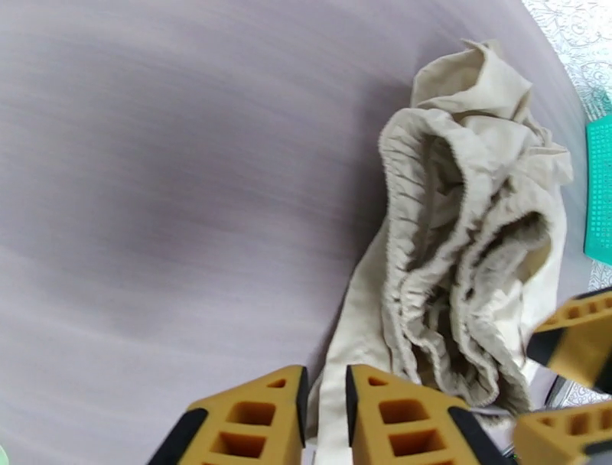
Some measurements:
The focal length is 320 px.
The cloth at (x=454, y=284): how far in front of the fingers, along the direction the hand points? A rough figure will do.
6 cm
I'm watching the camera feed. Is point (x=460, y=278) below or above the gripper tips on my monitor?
above
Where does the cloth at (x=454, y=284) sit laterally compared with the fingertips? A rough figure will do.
7 cm right
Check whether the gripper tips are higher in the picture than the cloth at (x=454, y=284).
no
